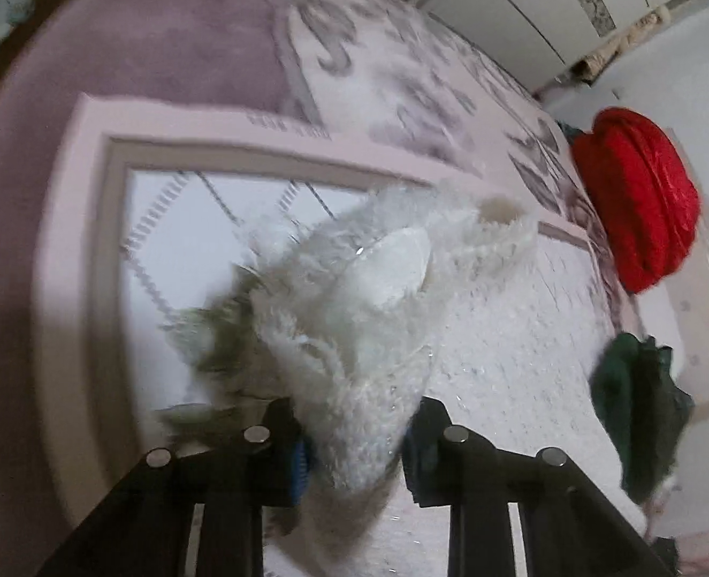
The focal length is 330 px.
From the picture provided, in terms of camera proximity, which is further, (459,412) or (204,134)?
(459,412)

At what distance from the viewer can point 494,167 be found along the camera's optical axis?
36.7cm

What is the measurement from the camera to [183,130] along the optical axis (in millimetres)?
144

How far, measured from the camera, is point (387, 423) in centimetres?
8.6

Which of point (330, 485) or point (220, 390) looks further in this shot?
point (220, 390)

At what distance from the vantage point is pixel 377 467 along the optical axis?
0.09m

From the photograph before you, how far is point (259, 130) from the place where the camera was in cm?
17.2

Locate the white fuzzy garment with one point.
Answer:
(383,297)

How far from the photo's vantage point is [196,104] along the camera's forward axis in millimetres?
153

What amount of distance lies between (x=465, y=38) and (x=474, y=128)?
1.11m

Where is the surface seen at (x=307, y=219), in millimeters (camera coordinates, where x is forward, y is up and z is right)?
(173, 37, -25)

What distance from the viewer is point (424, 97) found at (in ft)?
1.05

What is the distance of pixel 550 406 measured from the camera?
27.9cm

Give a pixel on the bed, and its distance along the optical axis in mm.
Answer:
(164,222), 129 mm

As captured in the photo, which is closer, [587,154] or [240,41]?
[240,41]

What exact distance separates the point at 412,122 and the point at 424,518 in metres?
0.32

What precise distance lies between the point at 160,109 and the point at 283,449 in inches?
6.99

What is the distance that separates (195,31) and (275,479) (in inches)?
11.15

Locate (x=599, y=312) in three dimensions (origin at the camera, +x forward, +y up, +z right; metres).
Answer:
(0.501, -0.048, 0.469)
